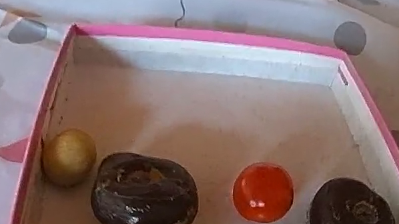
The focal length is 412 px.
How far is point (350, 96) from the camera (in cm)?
25.6
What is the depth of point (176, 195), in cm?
16.8
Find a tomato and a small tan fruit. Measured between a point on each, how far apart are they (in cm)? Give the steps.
Tomato: at (263, 191), depth ≈ 18.5 cm
Small tan fruit: at (70, 157), depth ≈ 17.8 cm
Difference in the image plane ≈ 8.9 cm
Depth difference = 18.5 - 17.8 = 0.7 cm
Straight-line distance = sqrt(difference in the image plane^2 + depth difference^2) = sqrt(8.9^2 + 0.7^2) = 8.9 cm
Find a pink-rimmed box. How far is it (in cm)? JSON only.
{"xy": [31, 173], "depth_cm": 16.8}
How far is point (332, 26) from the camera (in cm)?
32.4
